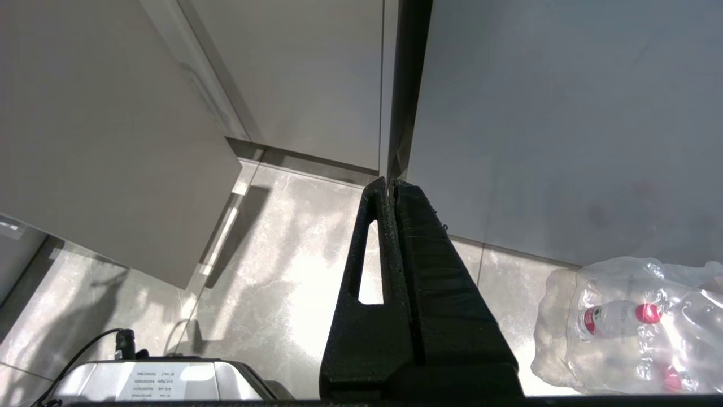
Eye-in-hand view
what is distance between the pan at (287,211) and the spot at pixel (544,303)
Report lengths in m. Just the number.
Not found.
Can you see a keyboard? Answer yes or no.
No.
How far off is the floor at (282,272) from the spot at pixel (211,327)? Report lengths in m. Just the number.
0.189
